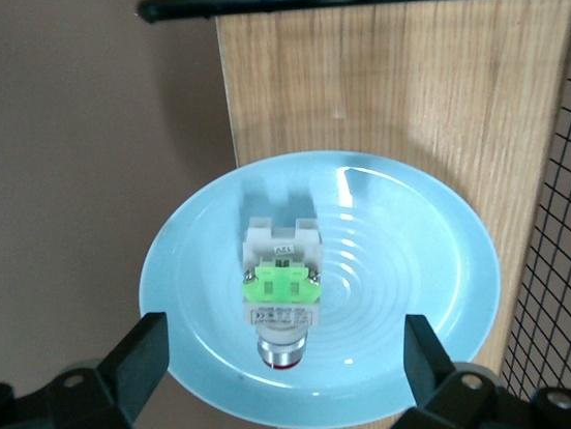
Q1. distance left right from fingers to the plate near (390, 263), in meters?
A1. Approximately 0.053 meters to the right.

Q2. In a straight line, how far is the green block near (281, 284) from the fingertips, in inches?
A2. 1.0 inches in a straight line.

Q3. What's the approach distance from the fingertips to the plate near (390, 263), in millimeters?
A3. Around 54 millimeters to go.

